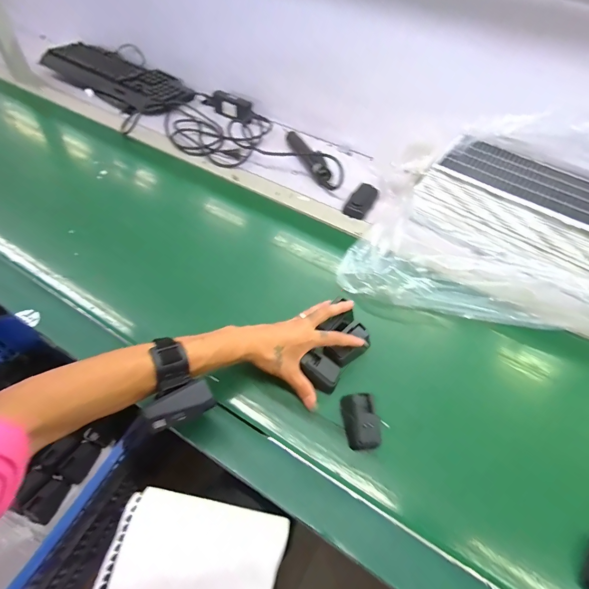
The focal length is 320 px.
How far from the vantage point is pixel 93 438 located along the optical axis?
644 mm

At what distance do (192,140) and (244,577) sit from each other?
2.757 ft

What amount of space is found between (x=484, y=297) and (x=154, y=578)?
58.9 cm

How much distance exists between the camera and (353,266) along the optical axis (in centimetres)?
55.9

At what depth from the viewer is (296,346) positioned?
42.4 centimetres

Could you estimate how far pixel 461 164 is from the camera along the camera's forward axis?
1.992 feet

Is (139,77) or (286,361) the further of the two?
(139,77)

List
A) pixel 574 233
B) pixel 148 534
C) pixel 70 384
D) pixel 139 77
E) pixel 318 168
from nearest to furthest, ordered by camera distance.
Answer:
1. pixel 70 384
2. pixel 148 534
3. pixel 574 233
4. pixel 318 168
5. pixel 139 77

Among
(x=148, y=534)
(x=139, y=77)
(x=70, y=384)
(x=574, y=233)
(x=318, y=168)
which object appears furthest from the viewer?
(x=139, y=77)

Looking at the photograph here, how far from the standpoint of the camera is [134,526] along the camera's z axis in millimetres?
348

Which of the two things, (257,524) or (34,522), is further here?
(34,522)

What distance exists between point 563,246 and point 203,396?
62.4 centimetres

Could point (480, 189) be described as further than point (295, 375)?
Yes

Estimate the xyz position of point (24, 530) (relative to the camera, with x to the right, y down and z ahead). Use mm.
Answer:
(-483, 423, 576)

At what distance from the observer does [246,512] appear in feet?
1.213

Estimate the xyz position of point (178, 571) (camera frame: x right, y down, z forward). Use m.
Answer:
(-0.125, 0.298, 0.345)

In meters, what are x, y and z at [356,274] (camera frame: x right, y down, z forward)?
(0.106, -0.034, 0.550)

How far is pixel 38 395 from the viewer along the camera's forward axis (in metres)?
0.290

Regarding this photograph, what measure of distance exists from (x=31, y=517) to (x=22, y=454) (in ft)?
1.514

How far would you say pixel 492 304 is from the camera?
0.538m

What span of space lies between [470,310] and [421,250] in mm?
130

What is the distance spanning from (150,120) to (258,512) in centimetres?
86.5

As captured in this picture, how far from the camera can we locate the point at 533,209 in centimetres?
57.3
